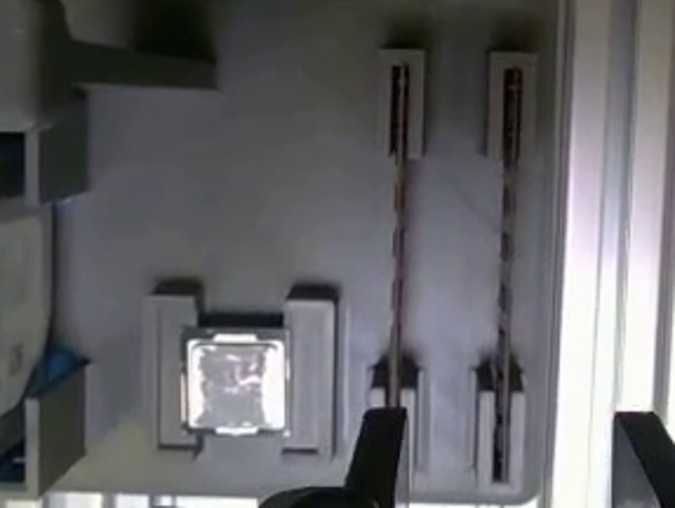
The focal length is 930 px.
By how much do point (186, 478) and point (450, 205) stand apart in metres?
0.13

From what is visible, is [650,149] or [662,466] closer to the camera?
[662,466]

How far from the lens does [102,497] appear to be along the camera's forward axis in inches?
14.02

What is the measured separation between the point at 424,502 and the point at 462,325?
0.213ft

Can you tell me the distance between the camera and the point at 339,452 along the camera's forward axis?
1.080 feet

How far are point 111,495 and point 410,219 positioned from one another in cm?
14.6

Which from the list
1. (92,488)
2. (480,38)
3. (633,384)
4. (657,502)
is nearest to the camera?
(657,502)

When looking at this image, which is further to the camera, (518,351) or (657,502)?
(518,351)

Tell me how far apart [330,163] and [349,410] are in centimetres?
8.5

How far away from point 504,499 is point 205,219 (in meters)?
0.14

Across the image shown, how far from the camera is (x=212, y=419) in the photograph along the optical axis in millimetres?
328

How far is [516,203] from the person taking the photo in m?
0.31

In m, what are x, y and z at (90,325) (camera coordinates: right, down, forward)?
(-0.084, 0.024, 0.338)

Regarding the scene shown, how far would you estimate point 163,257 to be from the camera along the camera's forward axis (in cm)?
33.1

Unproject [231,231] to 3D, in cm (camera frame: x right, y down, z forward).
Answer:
(-3.6, -0.8, 32.7)

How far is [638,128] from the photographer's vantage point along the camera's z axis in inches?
12.28

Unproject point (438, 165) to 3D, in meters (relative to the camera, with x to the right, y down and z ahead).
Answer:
(0.035, -0.030, 0.315)

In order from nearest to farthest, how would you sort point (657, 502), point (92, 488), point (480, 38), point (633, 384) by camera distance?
point (657, 502) → point (480, 38) → point (633, 384) → point (92, 488)

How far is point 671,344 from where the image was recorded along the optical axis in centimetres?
32.5

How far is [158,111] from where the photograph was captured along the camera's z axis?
12.69 inches

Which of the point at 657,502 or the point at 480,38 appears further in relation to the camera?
the point at 480,38

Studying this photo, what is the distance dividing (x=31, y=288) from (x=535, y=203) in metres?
0.17

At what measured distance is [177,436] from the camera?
333 mm
